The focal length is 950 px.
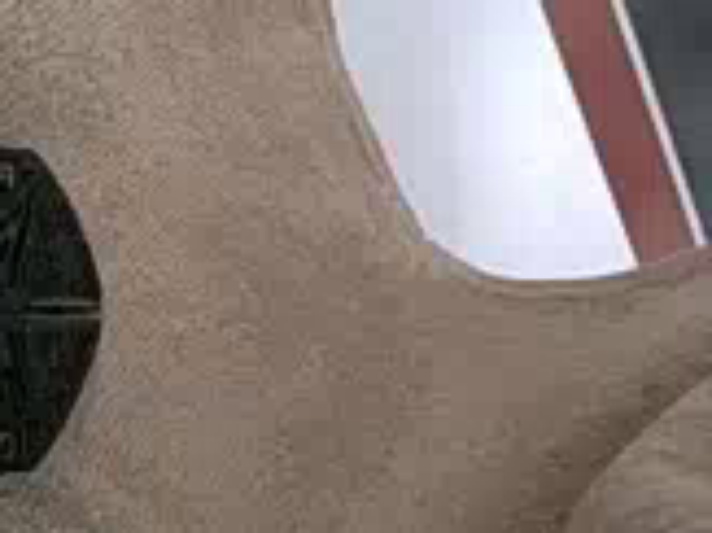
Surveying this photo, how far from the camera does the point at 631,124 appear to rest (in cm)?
283.1

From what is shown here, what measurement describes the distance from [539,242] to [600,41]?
250.3 centimetres

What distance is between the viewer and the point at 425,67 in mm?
374

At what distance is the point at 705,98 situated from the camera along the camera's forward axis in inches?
139.28

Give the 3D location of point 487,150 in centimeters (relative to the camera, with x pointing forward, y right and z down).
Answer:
(39.9, 5.6, -4.9)

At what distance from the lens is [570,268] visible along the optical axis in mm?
441

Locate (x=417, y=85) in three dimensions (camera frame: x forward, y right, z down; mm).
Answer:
(366, 24, -69)

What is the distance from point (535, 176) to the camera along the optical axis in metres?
0.428

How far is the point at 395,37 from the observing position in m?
0.360

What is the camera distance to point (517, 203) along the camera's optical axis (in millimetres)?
413

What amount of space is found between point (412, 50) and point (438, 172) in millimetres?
48

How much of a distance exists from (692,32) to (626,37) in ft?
2.479

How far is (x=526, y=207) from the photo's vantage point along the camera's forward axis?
0.419 metres

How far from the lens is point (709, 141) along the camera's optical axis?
11.404 feet

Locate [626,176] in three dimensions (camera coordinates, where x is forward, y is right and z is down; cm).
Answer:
(273.7, 79.6, -26.2)
